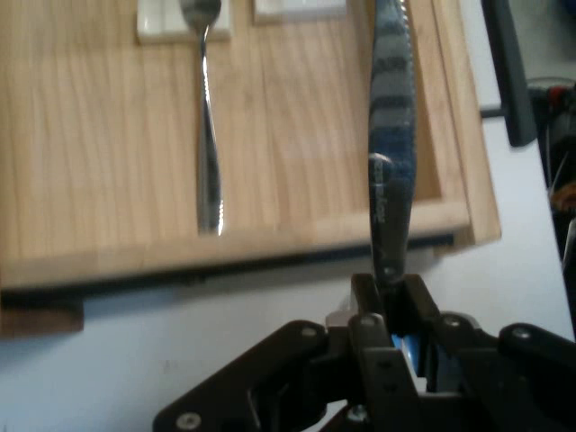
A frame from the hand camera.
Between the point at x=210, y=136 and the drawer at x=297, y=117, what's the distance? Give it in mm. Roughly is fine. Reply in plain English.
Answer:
The point at x=210, y=136 and the drawer at x=297, y=117 sit about 72 mm from each other.
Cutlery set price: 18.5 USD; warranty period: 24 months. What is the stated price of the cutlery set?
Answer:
The stated price of the cutlery set is 18.5 USD.
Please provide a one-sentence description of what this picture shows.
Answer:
A black robotic gripper holds a metal knife above an open wooden drawer or tray, in which another metal utensil lies partly on a white block.
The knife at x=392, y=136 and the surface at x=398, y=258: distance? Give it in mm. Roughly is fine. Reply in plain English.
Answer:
The straight-line distance between the knife at x=392, y=136 and the surface at x=398, y=258 is 39 mm.
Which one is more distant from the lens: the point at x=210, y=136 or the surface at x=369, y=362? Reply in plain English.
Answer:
Depth comparison of the point at x=210, y=136 and the surface at x=369, y=362: the farther is the point at x=210, y=136.
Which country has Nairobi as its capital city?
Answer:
Kenya
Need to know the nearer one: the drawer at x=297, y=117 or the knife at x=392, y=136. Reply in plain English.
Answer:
In the depth comparison of the drawer at x=297, y=117 and the knife at x=392, y=136, the closer one is the knife.
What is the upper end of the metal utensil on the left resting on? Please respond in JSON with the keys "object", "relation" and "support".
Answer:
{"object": "metal utensil", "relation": "on", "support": "white block"}
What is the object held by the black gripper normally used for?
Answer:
Cutting food
